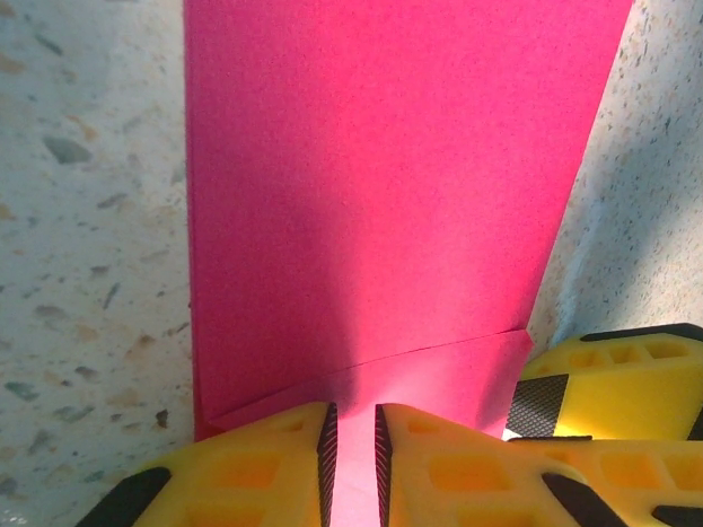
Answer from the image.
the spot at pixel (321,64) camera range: 0.062 m
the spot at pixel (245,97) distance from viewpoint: 0.058 m
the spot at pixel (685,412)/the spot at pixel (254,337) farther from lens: The spot at pixel (685,412)
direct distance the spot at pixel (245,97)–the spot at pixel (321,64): 0.012 m
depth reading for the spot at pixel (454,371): 0.118 m
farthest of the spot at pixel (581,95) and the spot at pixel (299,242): The spot at pixel (581,95)
